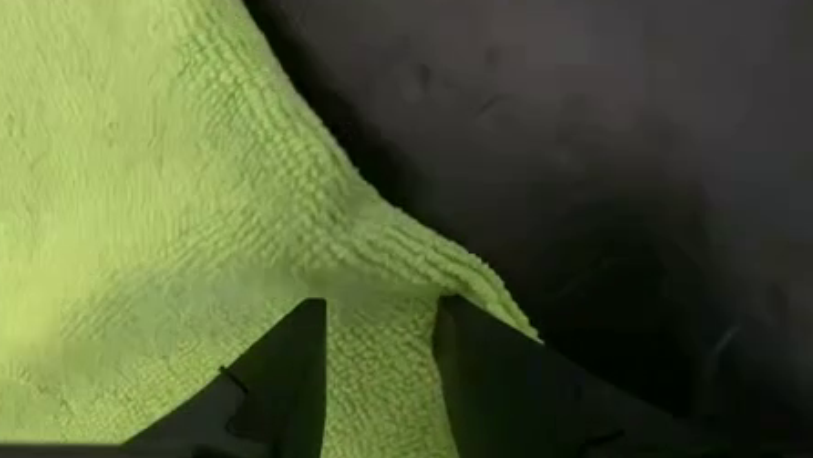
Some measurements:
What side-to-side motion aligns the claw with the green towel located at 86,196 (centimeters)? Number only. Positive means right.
-6.6
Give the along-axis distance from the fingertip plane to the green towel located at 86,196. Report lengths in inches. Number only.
1.3
